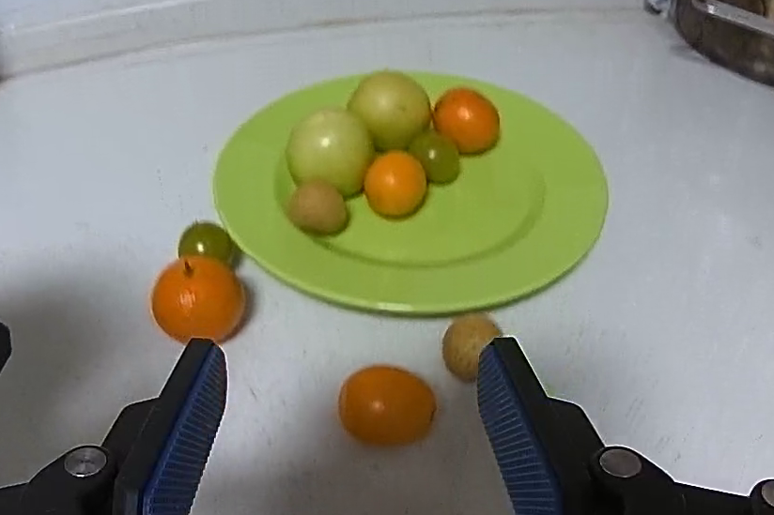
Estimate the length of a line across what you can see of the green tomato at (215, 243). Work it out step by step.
Physical span: about 2.9 cm
Edges: (180, 236), (240, 249)
Span in the image = sqrt((240 - 180)^2 + (249 - 236)^2) = 61 px
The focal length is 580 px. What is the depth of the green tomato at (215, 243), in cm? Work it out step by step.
Depth = focal length * physical span / span in the image = 580 * 2.9 / 61 = 27.6 cm
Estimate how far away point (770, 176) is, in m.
0.333
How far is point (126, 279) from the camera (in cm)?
27.9
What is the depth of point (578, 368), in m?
0.228
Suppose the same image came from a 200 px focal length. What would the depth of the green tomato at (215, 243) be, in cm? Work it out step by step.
Depth = focal length * physical span / span in the image = 200 * 2.9 / 61 = 9.5 cm
